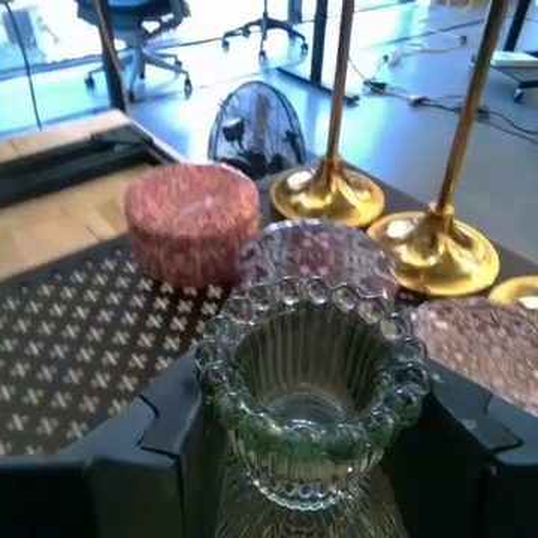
| the round pink patterned tin at <193, 202> depth estimate | 8.3 inches. |
| the round pink patterned tin at <193, 202> grip opening | 2.2 inches. |
